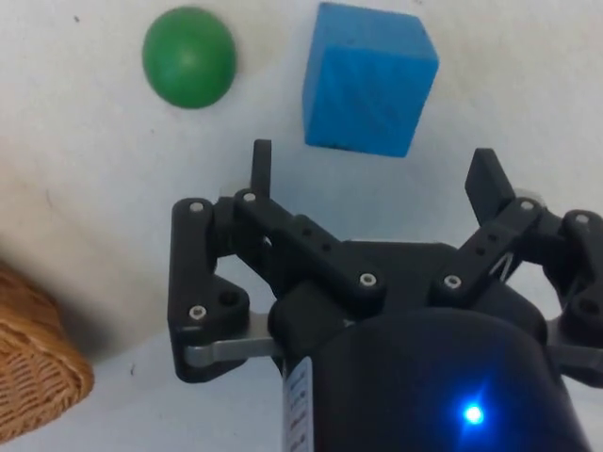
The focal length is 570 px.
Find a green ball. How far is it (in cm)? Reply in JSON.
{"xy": [189, 56], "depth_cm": 24.5}
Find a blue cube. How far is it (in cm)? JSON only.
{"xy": [367, 79], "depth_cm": 24.4}
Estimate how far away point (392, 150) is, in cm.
26.7
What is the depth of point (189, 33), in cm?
24.4
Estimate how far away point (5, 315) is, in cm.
32.3
